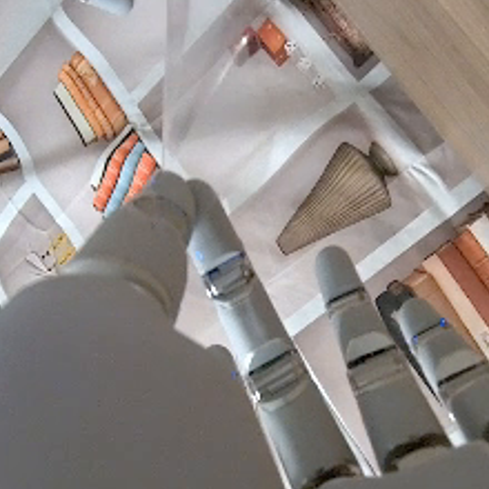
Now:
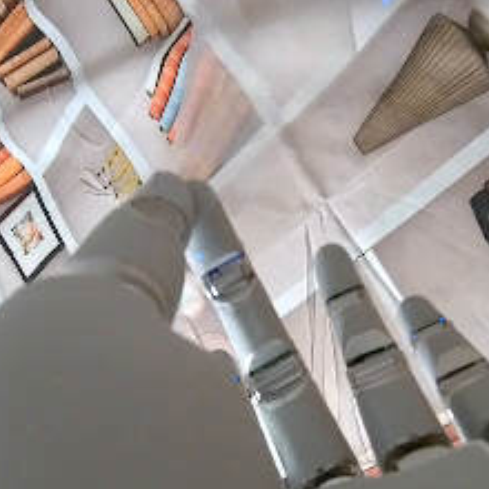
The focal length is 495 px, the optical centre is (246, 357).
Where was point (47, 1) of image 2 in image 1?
[2, 98]
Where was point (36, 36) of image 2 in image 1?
out of view
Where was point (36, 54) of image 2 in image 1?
out of view
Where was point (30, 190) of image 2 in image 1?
out of view
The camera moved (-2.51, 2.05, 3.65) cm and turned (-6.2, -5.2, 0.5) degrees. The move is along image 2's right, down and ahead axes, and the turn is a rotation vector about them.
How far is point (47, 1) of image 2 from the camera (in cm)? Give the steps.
In image 1: (2, 98)
Lens distortion: small, but non-square pixels can throw off triangulation
Depth by eye: about 64.8 cm
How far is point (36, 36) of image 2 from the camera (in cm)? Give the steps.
In image 1: out of view, so can't triangulate
Depth by eye: about 66.3 cm
